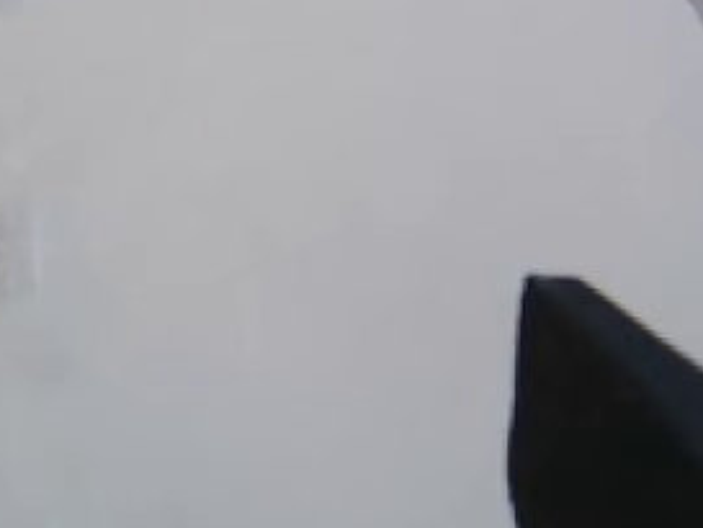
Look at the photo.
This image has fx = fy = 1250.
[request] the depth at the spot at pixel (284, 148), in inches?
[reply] 18.2 inches
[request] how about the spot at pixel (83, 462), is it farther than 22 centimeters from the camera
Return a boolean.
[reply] true
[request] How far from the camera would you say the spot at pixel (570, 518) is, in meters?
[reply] 0.112 meters
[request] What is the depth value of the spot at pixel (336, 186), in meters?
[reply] 0.453 meters
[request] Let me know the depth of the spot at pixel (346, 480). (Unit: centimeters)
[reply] 38.4 centimeters
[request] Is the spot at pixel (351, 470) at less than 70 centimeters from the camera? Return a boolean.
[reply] true
